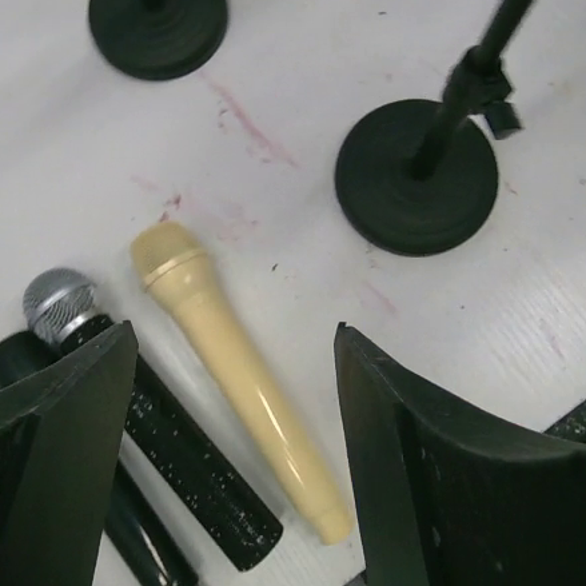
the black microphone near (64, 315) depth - 335 millimeters
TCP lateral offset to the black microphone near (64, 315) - left by 117 millimeters
